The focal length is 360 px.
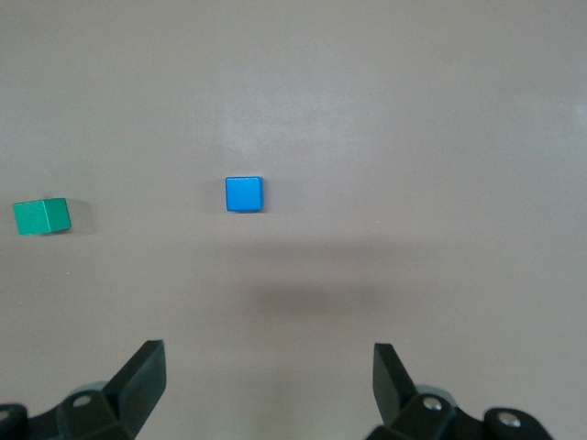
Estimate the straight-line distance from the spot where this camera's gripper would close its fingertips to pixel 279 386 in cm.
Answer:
49.5

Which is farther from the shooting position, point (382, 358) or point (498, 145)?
point (498, 145)

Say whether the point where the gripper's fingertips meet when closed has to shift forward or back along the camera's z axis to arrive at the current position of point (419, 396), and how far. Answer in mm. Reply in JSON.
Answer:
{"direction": "back", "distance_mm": 56}

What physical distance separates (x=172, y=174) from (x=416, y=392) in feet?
1.707

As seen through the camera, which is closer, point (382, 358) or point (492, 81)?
point (382, 358)

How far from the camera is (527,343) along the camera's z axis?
1.942 ft

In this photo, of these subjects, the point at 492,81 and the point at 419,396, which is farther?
the point at 492,81

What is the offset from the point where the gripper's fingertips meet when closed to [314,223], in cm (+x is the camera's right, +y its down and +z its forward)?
(4.0, -5.7, 40.6)

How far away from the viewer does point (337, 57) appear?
1.759 feet

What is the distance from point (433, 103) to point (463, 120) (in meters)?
0.055

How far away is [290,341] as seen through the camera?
0.595 meters

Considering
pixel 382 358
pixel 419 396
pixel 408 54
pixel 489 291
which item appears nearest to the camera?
pixel 419 396

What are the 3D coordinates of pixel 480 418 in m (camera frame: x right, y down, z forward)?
(0.308, 0.330, 0.588)

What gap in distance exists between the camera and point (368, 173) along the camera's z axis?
0.559 metres

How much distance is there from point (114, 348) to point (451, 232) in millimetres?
595

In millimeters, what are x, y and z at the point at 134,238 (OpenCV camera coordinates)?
(-263, 28, 575)

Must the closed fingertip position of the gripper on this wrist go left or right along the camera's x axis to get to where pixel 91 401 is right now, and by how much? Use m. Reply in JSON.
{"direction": "left", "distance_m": 0.051}

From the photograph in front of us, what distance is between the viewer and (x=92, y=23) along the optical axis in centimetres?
53.3

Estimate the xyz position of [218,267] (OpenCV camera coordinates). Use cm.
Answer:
(-12.6, 7.5, 58.0)

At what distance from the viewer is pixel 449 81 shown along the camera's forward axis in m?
0.539

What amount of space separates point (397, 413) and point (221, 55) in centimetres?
54.9

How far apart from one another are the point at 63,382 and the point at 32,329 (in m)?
0.106

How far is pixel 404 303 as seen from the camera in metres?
0.585

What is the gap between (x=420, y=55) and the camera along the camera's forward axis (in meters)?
0.535

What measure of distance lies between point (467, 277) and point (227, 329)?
1.328ft

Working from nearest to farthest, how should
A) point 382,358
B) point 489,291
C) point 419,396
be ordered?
point 419,396, point 382,358, point 489,291

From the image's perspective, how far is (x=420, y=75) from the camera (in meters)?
0.539
